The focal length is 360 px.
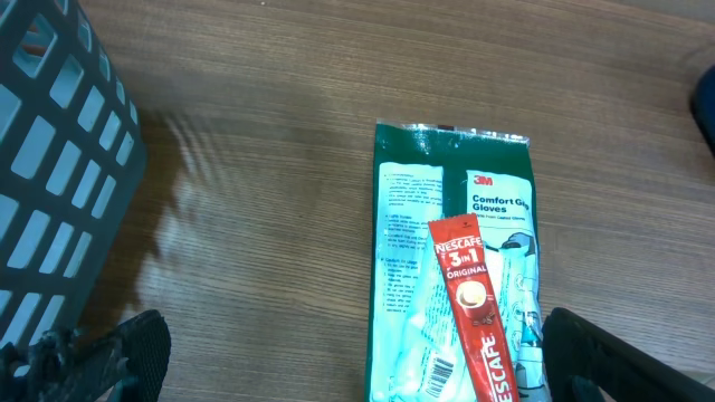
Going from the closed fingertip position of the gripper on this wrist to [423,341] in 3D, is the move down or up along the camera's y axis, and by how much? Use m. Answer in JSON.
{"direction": "down", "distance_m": 0.055}

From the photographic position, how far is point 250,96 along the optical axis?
31.2 centimetres

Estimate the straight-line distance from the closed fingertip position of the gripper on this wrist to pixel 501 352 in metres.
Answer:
0.15

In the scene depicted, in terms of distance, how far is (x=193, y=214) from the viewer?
0.27m

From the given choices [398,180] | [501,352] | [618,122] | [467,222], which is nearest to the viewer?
[501,352]

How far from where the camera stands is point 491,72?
35.1 centimetres

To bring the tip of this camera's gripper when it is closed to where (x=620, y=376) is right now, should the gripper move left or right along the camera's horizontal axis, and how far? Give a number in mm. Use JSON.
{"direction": "right", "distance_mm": 48}

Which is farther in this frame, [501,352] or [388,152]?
[388,152]

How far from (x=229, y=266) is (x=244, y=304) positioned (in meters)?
0.03

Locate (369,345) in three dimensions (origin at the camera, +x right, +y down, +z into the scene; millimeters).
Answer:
(7, 99, 250)

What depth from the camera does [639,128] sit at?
1.143 feet

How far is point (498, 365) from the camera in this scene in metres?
0.21

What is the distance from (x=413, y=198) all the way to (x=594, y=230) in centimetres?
16.3

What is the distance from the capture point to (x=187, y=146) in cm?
29.1

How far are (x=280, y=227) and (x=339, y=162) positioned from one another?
0.07m

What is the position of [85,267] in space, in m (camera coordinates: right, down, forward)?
(-0.168, 0.040, 0.220)

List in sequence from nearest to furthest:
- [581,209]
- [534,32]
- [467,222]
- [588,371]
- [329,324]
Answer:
[588,371] < [467,222] < [329,324] < [581,209] < [534,32]

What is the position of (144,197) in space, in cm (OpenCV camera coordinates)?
(-16.3, -0.4, 27.4)

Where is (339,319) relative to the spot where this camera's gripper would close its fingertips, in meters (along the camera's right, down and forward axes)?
(-0.014, 0.051, 0.165)

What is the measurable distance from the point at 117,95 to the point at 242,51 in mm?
141

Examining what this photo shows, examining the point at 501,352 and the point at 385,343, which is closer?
the point at 501,352

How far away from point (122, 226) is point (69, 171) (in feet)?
0.31

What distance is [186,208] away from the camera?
0.28 metres

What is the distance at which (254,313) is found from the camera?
10.06 inches

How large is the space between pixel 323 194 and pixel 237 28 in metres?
0.18

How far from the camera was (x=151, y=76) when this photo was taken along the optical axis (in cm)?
30.8

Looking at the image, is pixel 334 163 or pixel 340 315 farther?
pixel 334 163
